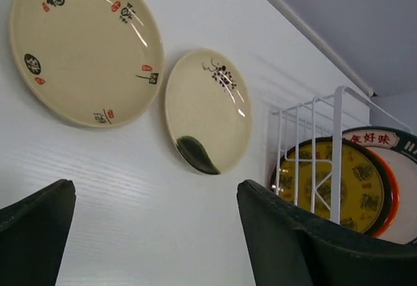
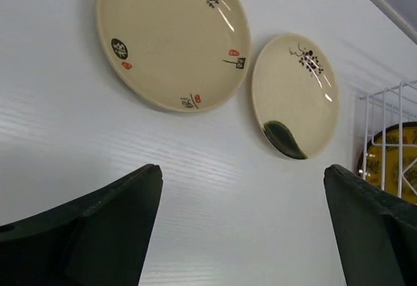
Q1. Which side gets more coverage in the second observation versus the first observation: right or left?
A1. left

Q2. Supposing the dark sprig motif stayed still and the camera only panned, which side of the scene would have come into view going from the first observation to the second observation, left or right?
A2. left

